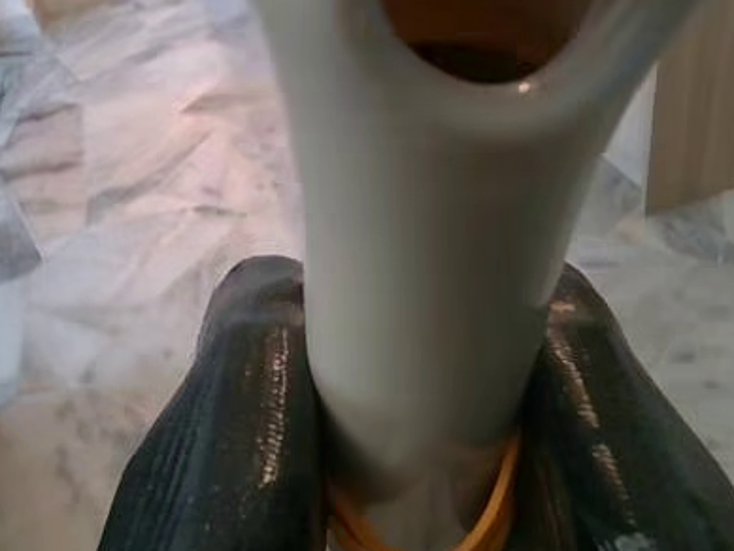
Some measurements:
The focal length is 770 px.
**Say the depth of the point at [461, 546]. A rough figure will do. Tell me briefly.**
Roughly 8 centimetres from the viewpoint.

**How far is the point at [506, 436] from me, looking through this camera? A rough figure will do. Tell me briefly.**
Roughly 7 centimetres.

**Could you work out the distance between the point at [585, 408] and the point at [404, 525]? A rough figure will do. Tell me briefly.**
Roughly 2 centimetres in a straight line.

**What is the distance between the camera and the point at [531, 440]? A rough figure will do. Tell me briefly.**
7 centimetres or so.

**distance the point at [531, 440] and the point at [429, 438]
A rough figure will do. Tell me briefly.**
~1 centimetre

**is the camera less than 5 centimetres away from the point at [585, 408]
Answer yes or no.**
No

